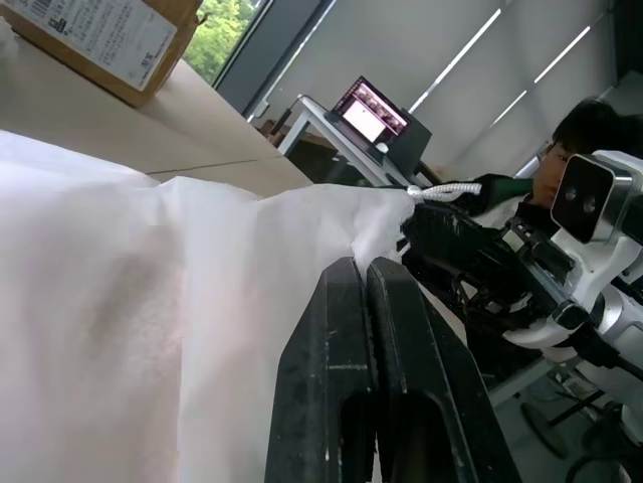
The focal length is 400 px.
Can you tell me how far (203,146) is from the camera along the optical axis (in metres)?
0.433

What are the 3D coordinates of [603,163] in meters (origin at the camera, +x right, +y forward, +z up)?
(0.139, 0.191, 0.039)

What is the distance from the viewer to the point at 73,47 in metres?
0.349

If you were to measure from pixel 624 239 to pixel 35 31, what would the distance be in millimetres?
461

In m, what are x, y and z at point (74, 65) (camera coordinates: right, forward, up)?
(-0.224, 0.357, 0.162)

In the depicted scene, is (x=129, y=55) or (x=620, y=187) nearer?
(x=620, y=187)

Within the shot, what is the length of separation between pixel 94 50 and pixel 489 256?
14.73 inches

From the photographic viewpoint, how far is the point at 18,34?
338 mm

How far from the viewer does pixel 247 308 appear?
100mm

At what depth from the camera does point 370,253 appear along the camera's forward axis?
0.315 feet

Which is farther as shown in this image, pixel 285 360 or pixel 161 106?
pixel 161 106

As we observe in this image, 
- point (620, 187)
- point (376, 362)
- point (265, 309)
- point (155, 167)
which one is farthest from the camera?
point (155, 167)

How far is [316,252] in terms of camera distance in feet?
0.354

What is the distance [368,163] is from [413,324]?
1.378 metres

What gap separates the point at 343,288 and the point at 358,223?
0.115ft

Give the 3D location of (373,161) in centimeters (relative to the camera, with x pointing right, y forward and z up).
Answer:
(19.5, 145.6, 29.9)

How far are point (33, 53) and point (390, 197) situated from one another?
14.86 inches

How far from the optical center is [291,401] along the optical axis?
0.058 metres

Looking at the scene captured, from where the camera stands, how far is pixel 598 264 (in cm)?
20.2

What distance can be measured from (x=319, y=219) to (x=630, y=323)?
23.9 centimetres

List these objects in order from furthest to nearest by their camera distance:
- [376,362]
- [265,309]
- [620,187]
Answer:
[620,187]
[265,309]
[376,362]

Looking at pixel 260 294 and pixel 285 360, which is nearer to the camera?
pixel 285 360

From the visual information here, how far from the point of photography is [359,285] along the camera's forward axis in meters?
0.079
